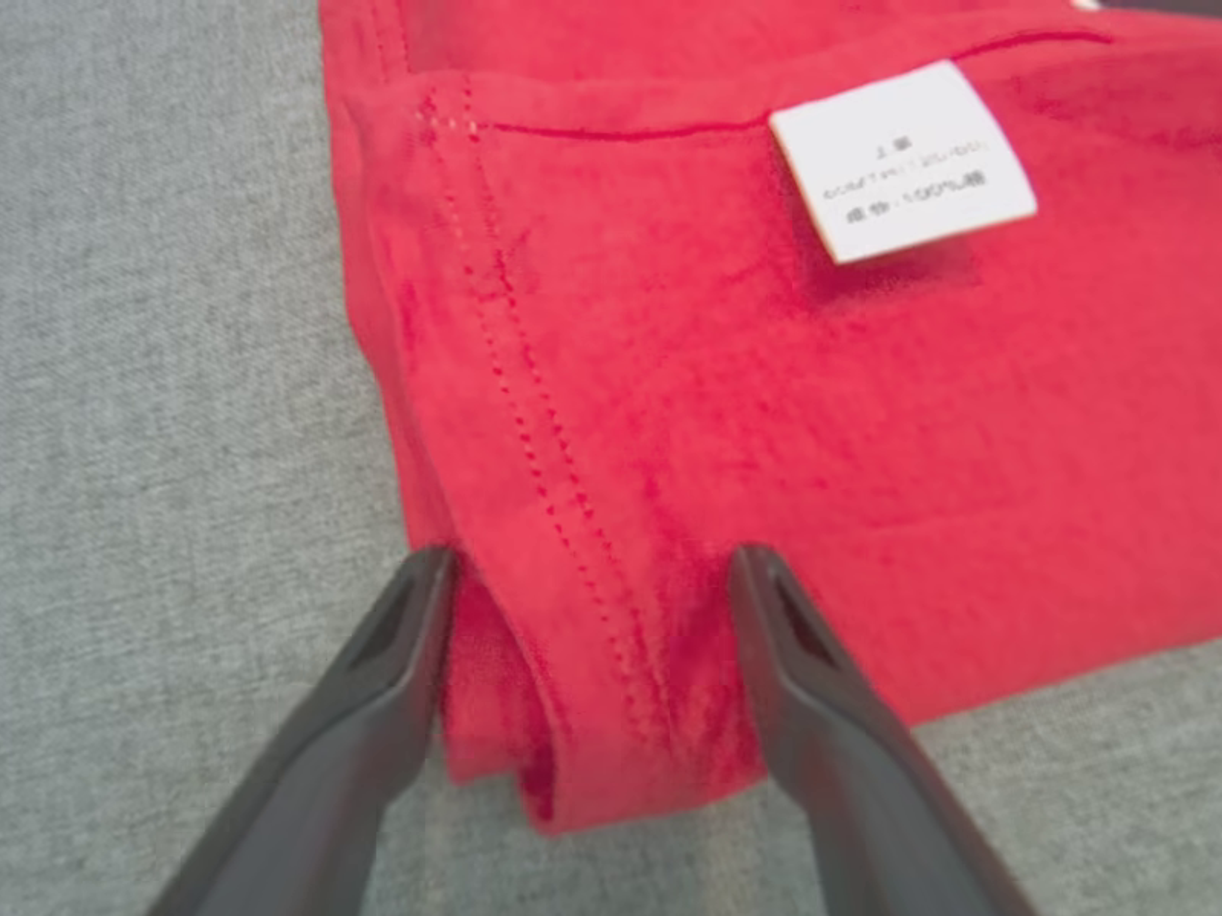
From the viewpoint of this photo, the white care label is 0.103 metres away.
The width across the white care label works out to 0.027 metres.
